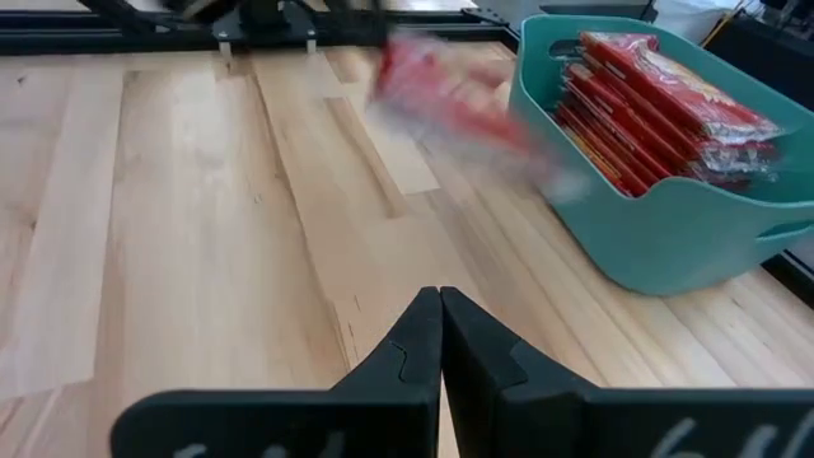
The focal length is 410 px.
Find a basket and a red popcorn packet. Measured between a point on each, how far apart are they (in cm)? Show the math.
Basket: pixel (670, 241), depth: about 27.9 cm
Red popcorn packet: pixel (693, 102), depth: about 32.2 cm
Difference across the image: about 11.8 cm
Depth difference = 32.2 - 27.9 = 4.3 cm
Straight-line distance = sqrt(difference across the image^2 + depth difference^2) = sqrt(11.8^2 + 4.3^2) = 12.6 cm
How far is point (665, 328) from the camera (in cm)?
31.1
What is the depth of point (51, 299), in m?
0.257
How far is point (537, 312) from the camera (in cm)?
30.5
